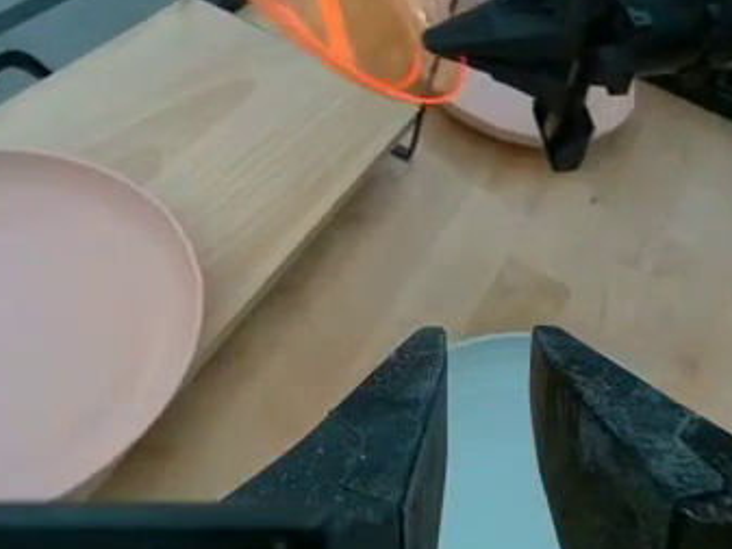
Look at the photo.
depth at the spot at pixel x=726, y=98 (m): 0.603
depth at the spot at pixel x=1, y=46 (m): 1.875
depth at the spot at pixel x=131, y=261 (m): 0.365
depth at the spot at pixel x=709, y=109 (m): 0.614
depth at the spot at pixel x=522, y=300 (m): 0.445
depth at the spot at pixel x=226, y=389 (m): 0.380
